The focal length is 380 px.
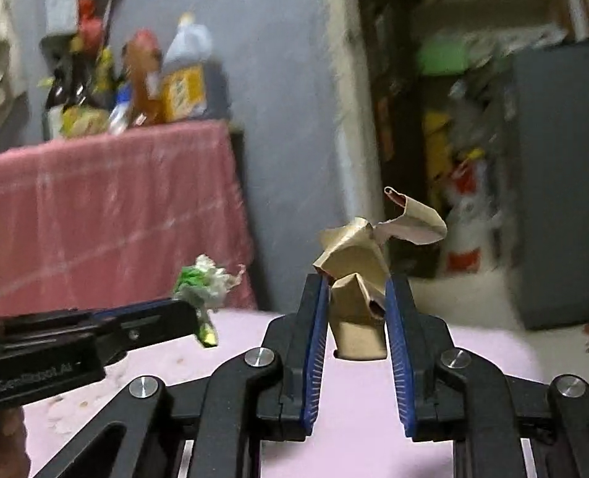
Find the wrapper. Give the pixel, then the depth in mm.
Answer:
(204, 283), 194 mm

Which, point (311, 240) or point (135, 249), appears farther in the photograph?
point (311, 240)

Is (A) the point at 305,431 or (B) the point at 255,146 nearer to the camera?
(A) the point at 305,431

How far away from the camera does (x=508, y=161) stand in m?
1.056

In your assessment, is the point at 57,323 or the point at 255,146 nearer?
the point at 57,323

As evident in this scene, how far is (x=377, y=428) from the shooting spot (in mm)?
241

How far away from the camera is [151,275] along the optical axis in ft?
1.819

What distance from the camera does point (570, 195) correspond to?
822 millimetres

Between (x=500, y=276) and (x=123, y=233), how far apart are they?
142.8cm

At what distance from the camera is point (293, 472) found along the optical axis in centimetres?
21.6

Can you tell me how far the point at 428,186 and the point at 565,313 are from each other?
0.791m

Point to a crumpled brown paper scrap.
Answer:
(355,270)

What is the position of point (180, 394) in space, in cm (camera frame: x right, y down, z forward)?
(-2.6, 3.5, 7.8)

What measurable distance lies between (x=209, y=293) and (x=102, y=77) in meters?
0.853

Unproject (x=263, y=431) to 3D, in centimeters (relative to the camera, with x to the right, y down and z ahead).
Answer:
(-0.7, 4.0, 7.1)

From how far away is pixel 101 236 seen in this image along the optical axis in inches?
18.54

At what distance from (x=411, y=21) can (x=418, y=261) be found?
1.187 meters

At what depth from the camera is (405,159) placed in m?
1.451

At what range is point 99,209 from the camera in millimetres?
468
